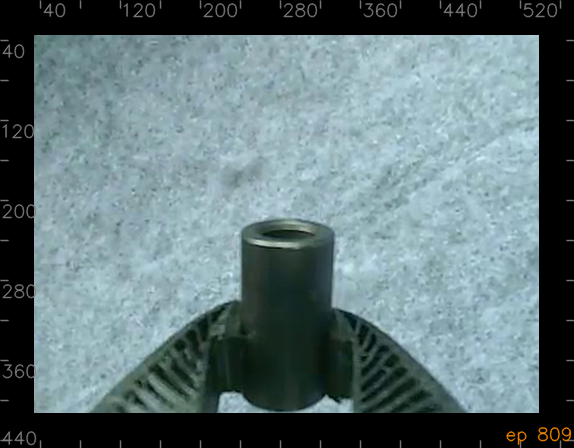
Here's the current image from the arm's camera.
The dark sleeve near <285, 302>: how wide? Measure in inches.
0.7 inches
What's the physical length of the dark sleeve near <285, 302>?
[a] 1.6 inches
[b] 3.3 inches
a
